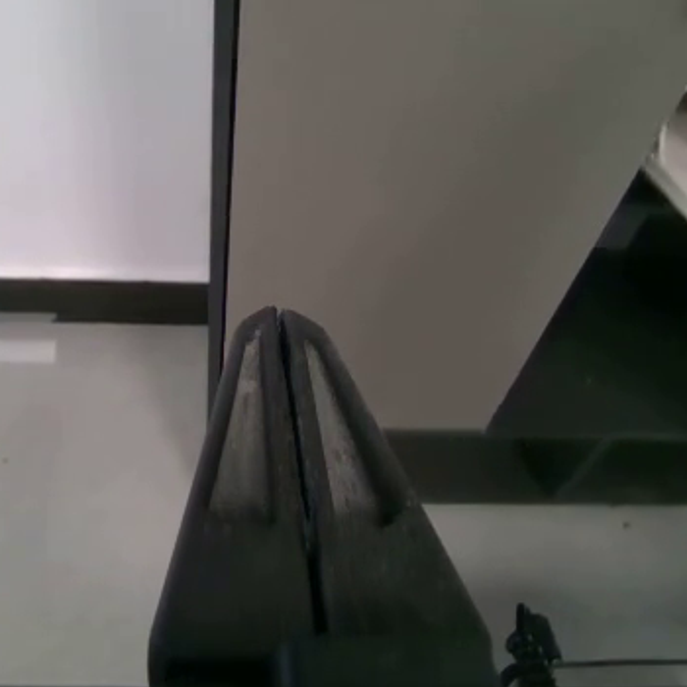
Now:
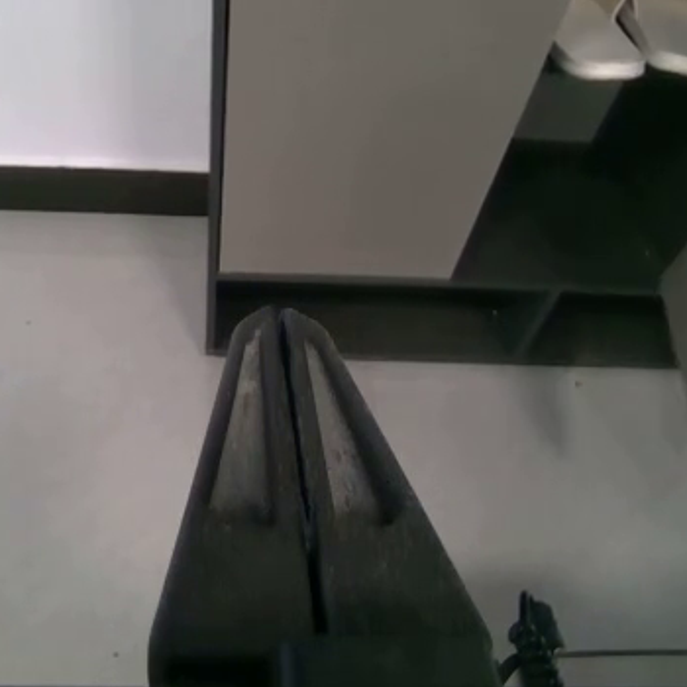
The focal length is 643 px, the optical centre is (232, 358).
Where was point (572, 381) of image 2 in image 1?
[619, 522]
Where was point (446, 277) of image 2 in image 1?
[483, 425]
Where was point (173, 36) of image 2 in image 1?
[169, 147]
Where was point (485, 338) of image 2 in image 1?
[522, 474]
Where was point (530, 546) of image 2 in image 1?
out of view
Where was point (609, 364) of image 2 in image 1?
[660, 500]
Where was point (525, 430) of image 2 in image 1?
[572, 590]
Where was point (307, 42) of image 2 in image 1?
[330, 212]
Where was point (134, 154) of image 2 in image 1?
[127, 263]
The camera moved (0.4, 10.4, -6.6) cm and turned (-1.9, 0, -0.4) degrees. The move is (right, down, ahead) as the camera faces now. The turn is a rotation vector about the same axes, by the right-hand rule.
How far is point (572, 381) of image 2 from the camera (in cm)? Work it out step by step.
Match in image 1: (619, 522)
Lens distortion: small
Without the rotation = (619, 522) rotated by (1.9, 0, 0.4) degrees = (615, 502)
Shift in y = 502 - 381 = 121 px
Pixels from centre = 502 - 358 = 144 px
Depth = (focal length × move down - pixels from centre × move ahead) / shift = (643 × 10.4 - 144 × (-6.6)) / 121 = (6687.2 - (-950.4)) / 121 = 7637.6 / 121 = 63.1 cm
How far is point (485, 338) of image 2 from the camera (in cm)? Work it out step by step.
Match in image 1: (522, 474)
Lens distortion: small
Without the rotation = (522, 474) rotated by (1.9, 0, 0.4) degrees = (520, 454)
Shift in y = 454 - 338 = 116 px
Pixels from centre = 454 - 358 = 96 px
Depth = (focal length × move down - pixels from centre × move ahead) / shift = (643 × 10.4 - 96 × (-6.6)) / 116 = (6687.2 - (-633.6)) / 116 = 7320.8 / 116 = 63.1 cm
